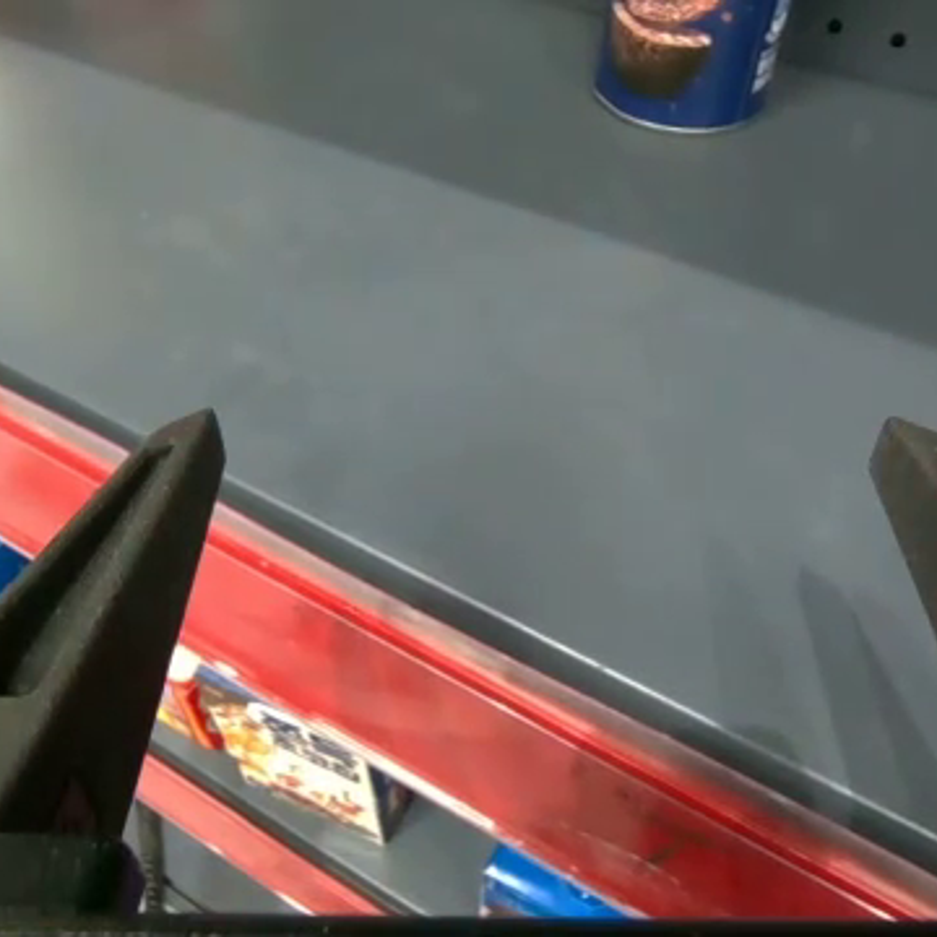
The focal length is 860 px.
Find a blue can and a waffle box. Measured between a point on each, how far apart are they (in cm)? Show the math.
Blue can: at (685, 74), depth: about 30.8 cm
Waffle box: at (298, 763), depth: about 49.8 cm
Gap in the image plane: about 36.6 cm
Depth gap = 49.8 - 30.8 = 19.0 cm
Straight-line distance = sqrt(gap in the image plane^2 + depth gap^2) = sqrt(36.6^2 + 19.0^2) = 41.2 cm
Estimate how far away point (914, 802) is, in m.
0.18
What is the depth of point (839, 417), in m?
0.24
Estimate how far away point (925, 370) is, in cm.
25.7
